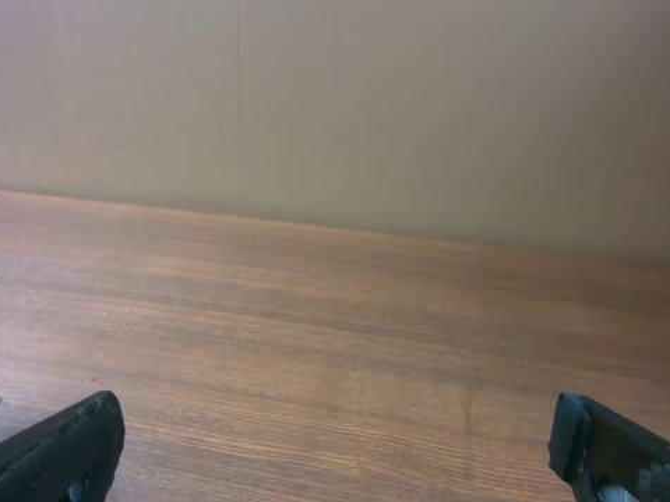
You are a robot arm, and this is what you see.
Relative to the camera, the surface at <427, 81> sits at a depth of 55.2 centimeters.
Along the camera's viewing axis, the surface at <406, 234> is 63.2 centimeters out.
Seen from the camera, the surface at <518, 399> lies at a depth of 35.7 centimeters.
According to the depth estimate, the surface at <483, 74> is 53.9 centimeters from the camera.
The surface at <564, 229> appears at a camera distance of 61.1 centimeters.
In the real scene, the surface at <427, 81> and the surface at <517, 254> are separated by 25.3 centimeters, point to point.
